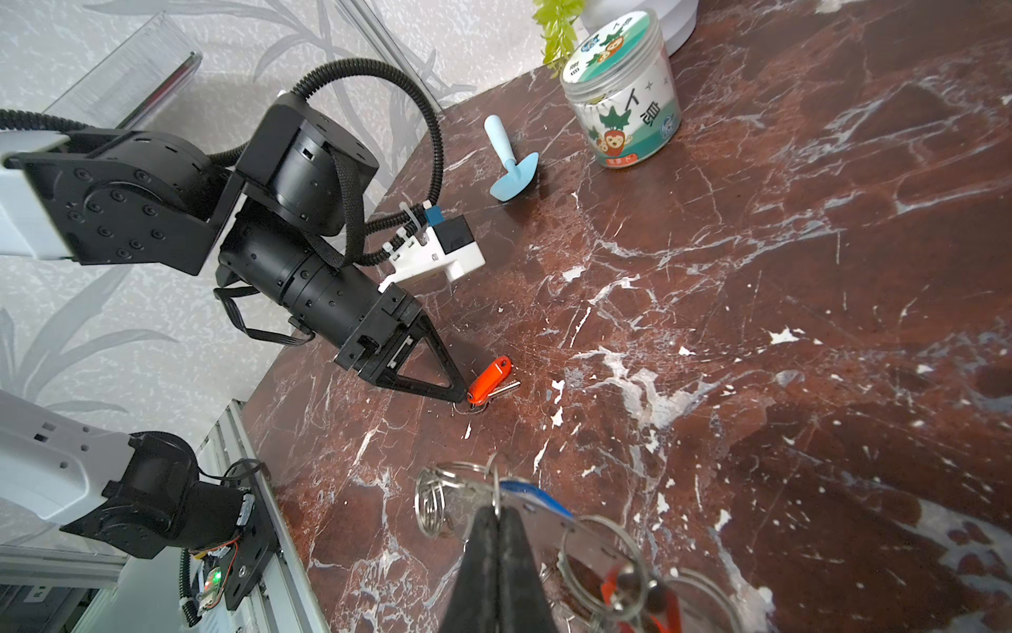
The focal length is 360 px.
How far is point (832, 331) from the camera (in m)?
0.189
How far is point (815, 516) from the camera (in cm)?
16.0
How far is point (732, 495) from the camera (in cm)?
18.0
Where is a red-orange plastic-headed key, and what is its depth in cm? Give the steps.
Pixel: (483, 385)
Endpoints: (470, 402), (508, 358)
Apparent size = √((508 - 470)² + (402 - 358)²) = 58 px
Actual size ≈ 4.8 cm
Depth = focal length × actual size / apparent size = 360 × 4.8 / 58 = 29.8 cm
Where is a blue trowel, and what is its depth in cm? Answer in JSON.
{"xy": [504, 194], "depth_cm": 42.9}
